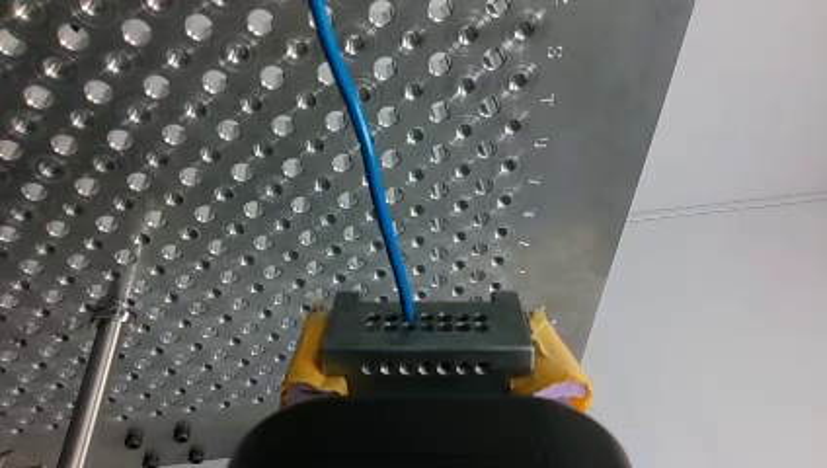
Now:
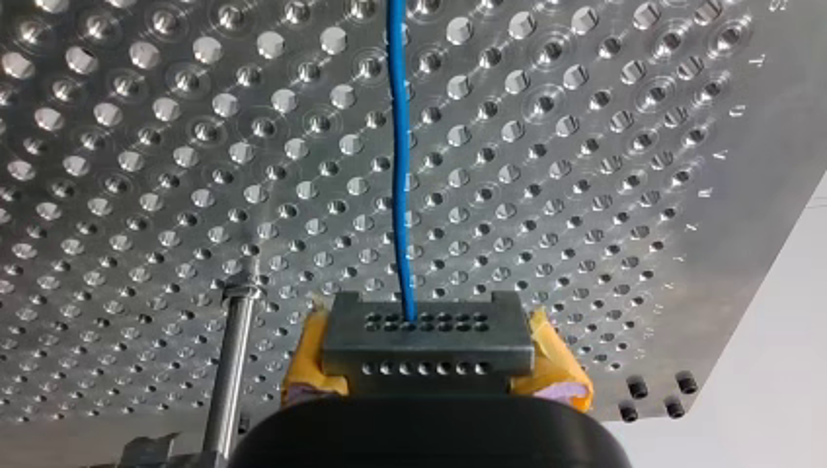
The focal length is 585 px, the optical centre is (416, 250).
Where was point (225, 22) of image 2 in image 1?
[50, 73]
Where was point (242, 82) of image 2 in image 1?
[76, 125]
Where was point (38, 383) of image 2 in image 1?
out of view
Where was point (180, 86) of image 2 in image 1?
[17, 130]
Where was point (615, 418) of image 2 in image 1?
hidden
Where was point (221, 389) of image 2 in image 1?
[80, 411]
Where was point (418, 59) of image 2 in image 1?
[239, 102]
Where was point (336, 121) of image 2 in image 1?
[173, 157]
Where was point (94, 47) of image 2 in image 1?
out of view
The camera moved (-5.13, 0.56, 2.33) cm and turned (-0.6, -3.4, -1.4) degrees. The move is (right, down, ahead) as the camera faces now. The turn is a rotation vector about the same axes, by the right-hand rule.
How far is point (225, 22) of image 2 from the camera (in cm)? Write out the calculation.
Same point in image 1: (50, 73)
Lens distortion: small
Corrected for the turn = (50, 73) rotated by (0.6, 3.4, 1.4) degrees = (100, 64)
Disparity in x = 100 − 225 = -125 px
Pixels from centre = 100 − 416 = -316 px
Depth = (focal length × move right − pixels from centre × move ahead) ÷ disparity = (585 × (-5.13) − (-316) × 2.33) ÷ (-125) = (-3001.05 − (-736.28)) ÷ (-125) = -2264.77 ÷ (-125) = 18.1 cm
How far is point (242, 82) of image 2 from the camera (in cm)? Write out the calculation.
Same point in image 1: (76, 125)
Lens distortion: small
Corrected for the turn = (76, 125) rotated by (0.6, 3.4, 1.4) degrees = (123, 115)
Disparity in x = 123 − 242 = -119 px
Pixels from centre = 123 − 416 = -293 px
Depth = (focal length × move right − pixels from centre × move ahead) ÷ disparity = (585 × (-5.13) − (-293) × 2.33) ÷ (-119) = (-3001.05 − (-682.69)) ÷ (-119) = -2318.36 ÷ (-119) = 19.5 cm
